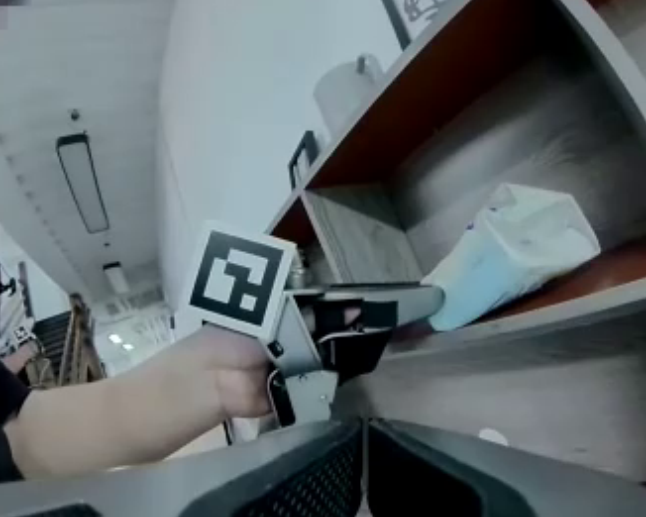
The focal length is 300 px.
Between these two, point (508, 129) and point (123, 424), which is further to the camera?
point (508, 129)

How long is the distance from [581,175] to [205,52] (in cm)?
117.8

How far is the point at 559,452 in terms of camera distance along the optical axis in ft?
0.88

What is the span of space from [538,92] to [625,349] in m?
0.27

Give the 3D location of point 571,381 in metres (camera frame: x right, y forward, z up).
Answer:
(0.276, 0.251, -0.138)

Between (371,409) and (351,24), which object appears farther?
(371,409)

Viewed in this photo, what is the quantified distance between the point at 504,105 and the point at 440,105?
6.8cm

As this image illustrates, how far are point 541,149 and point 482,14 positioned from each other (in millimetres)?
146

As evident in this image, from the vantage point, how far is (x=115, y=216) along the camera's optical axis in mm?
2880

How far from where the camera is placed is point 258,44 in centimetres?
63.2

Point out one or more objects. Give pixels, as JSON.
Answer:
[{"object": "pack", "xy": [520, 248]}]

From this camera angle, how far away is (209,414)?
0.20 meters

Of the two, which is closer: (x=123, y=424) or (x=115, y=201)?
(x=123, y=424)

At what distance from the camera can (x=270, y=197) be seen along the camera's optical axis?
2.389ft

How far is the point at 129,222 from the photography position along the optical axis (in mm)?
3091

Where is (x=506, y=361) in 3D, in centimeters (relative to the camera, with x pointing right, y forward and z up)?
(22.7, 31.8, -12.9)

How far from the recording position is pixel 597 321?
220 mm

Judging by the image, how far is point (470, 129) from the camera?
0.30 metres
